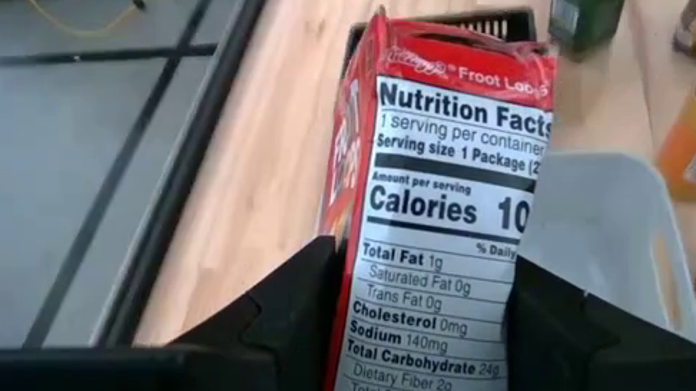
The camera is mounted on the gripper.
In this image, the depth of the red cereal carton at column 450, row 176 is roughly 3.1 inches.
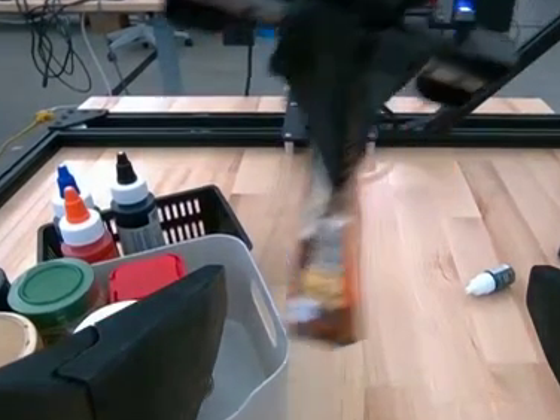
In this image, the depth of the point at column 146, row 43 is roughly 149.6 inches.
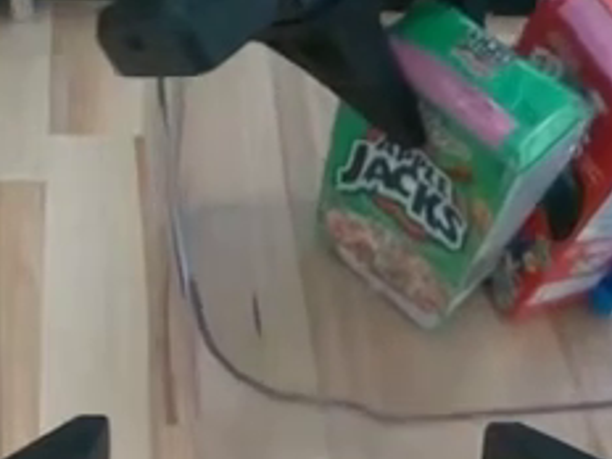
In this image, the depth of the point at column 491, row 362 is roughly 14.8 inches.
